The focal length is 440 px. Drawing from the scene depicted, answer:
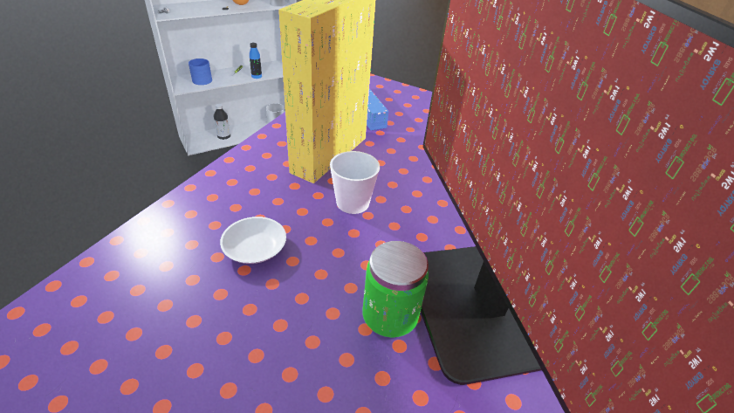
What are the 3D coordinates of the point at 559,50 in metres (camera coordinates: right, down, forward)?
(0.178, -0.144, 0.402)

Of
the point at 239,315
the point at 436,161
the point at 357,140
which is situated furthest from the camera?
the point at 357,140

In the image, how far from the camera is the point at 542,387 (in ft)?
1.817

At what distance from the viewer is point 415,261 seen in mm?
547

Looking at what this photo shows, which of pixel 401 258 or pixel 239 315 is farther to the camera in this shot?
pixel 239 315

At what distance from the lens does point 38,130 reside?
210.6 cm

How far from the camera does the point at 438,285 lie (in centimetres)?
65.4

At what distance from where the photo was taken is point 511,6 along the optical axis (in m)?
0.473

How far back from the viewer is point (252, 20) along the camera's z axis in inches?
78.06

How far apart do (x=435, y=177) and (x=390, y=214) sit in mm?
150

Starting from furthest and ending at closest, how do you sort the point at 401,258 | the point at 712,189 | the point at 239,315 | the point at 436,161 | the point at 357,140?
the point at 357,140, the point at 436,161, the point at 239,315, the point at 401,258, the point at 712,189

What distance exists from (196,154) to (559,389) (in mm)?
1928

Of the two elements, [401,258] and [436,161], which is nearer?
[401,258]

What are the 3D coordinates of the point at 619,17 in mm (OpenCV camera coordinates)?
(192, -144, 330)

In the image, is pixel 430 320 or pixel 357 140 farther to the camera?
pixel 357 140

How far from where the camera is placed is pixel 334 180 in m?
0.737

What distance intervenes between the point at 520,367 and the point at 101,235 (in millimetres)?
1592

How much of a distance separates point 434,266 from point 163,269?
0.408m

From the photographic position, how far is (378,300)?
1.797 feet

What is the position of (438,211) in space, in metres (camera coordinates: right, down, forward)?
(0.131, 0.010, 0.796)

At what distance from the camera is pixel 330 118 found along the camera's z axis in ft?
2.602

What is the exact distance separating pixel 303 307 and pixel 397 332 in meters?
0.139

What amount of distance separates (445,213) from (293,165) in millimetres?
298
